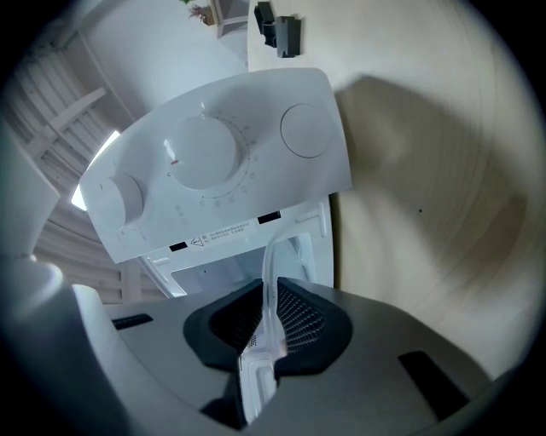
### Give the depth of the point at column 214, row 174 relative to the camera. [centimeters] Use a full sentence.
In camera coordinates, the point at column 214, row 174 has a depth of 6.1 centimeters.

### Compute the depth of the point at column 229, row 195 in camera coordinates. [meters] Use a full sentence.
Seen from the camera, the point at column 229, row 195 lies at a depth of 0.082 meters.

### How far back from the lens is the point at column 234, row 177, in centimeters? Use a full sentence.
Measured from the camera, the point at column 234, row 177 is 7.8 centimeters away.

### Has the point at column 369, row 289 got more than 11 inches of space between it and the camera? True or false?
False.

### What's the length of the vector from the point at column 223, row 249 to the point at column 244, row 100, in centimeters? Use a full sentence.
Measured in 3D, the distance from the point at column 223, row 249 to the point at column 244, row 100 is 12.7 centimeters.

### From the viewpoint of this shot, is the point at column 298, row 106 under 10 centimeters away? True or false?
True.

